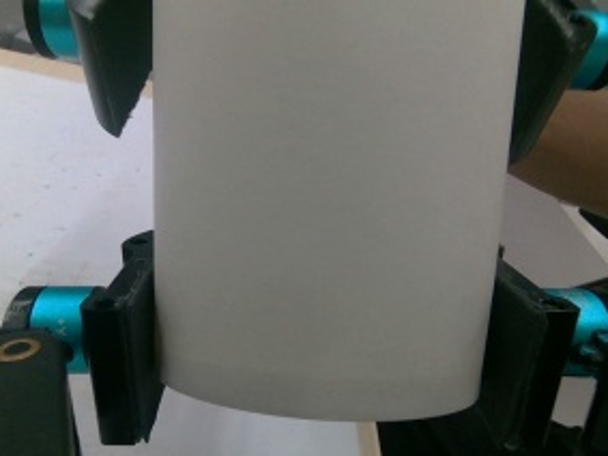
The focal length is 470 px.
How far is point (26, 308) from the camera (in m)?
0.08
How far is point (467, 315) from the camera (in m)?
0.07
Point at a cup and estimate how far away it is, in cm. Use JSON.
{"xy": [325, 203], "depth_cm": 6.5}
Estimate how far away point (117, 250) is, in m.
0.31
